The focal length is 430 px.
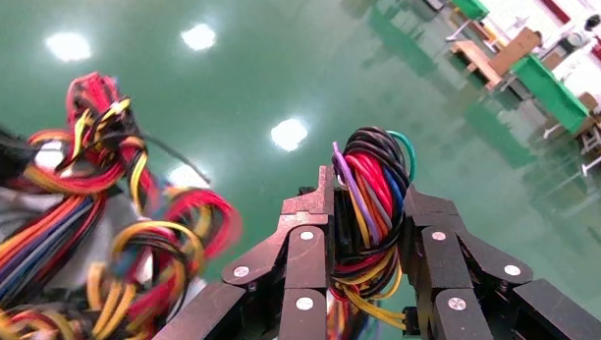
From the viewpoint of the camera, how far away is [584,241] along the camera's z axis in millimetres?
4080

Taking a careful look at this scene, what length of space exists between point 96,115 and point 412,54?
15.259ft

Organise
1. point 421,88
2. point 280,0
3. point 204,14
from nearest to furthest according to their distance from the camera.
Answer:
point 204,14
point 280,0
point 421,88

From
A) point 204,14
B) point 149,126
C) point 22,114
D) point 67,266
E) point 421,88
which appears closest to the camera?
point 67,266

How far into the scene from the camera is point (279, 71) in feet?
8.864

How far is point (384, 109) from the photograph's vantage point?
3.303m

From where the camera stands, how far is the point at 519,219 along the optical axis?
3.545m

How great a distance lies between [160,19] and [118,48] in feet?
1.358

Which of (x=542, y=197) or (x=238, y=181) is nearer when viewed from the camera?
(x=238, y=181)

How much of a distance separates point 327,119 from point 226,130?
0.821m

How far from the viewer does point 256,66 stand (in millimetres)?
2577

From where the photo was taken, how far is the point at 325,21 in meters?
3.661

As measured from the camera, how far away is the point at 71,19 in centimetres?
191.3

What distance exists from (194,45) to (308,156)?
2.767ft

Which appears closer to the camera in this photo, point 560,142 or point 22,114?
point 22,114

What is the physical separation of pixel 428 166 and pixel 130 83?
6.981 feet

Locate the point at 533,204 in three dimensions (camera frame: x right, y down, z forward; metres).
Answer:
(2.239, 0.335, 3.926)

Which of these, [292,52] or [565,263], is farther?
[565,263]

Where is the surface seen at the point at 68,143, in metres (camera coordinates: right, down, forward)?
(-0.123, -0.014, 0.237)

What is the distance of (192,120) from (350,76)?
64.76 inches

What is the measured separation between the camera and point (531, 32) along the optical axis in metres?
4.903

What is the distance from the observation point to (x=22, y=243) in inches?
7.80

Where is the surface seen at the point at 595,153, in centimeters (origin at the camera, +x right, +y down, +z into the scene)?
(403.4, -22.4, 551.5)
